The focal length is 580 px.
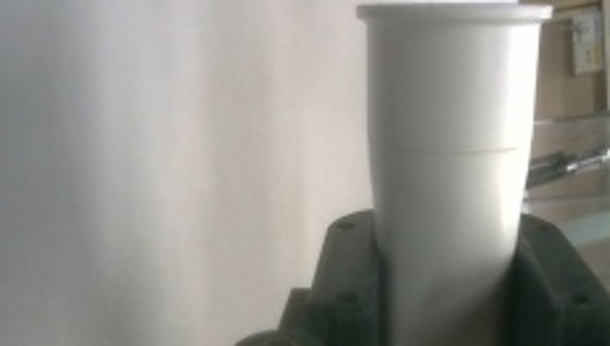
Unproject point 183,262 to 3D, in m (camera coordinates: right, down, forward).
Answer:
(-0.025, 0.020, 0.127)

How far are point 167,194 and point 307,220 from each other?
2.20 inches

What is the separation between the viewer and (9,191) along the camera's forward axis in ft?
0.32

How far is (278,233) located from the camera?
0.16 meters

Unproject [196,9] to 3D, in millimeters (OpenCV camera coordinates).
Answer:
(-24, -37, 139)

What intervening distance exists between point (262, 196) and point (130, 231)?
0.146 feet

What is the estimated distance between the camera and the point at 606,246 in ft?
0.87

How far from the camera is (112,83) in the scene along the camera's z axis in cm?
11.6

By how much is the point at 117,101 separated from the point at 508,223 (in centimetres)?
7.8

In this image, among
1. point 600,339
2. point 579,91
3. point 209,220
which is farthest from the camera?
point 579,91

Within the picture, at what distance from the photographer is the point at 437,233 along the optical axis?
7.5 cm

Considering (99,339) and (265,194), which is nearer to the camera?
(99,339)

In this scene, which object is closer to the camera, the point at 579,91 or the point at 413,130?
the point at 413,130

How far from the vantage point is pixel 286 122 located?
0.547 feet

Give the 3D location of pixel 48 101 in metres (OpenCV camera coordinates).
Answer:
(-0.042, -0.012, 0.105)

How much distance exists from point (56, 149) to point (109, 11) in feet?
0.10

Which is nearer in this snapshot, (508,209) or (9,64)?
(508,209)

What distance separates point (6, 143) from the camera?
0.10 m

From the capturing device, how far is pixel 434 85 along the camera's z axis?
0.232 feet

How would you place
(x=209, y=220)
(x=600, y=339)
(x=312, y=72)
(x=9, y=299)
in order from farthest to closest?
1. (x=312, y=72)
2. (x=209, y=220)
3. (x=9, y=299)
4. (x=600, y=339)

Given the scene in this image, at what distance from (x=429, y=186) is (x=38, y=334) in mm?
68

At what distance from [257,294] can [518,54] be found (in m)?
0.10

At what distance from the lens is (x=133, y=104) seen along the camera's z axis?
4.74 inches
